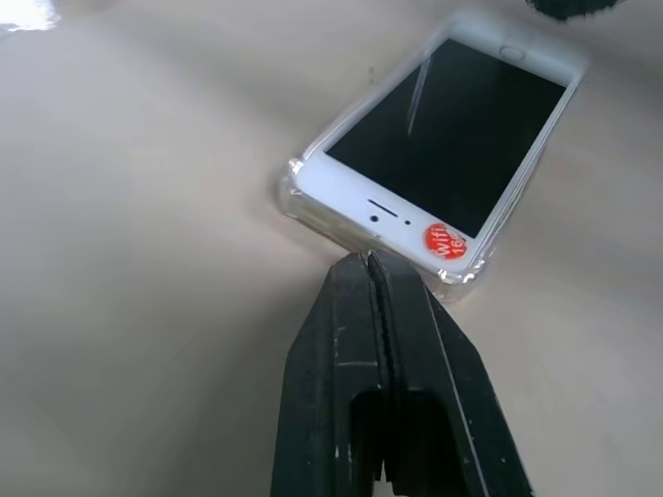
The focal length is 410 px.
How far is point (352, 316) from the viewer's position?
0.220 feet

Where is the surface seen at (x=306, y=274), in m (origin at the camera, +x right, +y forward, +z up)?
(-0.007, 0.106, -0.007)

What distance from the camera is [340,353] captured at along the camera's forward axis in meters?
0.061

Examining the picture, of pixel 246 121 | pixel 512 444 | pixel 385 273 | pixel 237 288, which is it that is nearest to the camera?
pixel 512 444

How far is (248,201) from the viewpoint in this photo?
4.53 inches

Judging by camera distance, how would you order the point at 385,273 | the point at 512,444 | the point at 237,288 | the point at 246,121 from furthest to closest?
the point at 246,121, the point at 237,288, the point at 385,273, the point at 512,444

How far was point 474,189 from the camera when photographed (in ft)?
0.391

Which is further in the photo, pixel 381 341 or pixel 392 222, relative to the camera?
pixel 392 222

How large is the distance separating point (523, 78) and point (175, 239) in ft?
0.452

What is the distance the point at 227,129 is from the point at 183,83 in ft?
0.087

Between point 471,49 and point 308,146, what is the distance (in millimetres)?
86

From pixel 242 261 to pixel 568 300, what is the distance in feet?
0.286

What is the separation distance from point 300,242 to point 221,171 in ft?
0.107

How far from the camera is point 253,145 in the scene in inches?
4.93

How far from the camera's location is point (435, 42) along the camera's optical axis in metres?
0.163

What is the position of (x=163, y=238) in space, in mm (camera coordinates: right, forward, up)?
(-44, 105, 3)

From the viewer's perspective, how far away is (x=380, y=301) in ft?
0.230

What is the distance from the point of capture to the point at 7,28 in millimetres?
141

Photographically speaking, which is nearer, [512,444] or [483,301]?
[512,444]

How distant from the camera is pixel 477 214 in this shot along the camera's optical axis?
114 millimetres

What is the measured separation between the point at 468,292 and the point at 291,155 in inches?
2.56

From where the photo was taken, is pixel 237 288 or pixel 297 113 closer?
pixel 237 288

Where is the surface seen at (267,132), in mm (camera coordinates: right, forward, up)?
(-20, 128, 37)
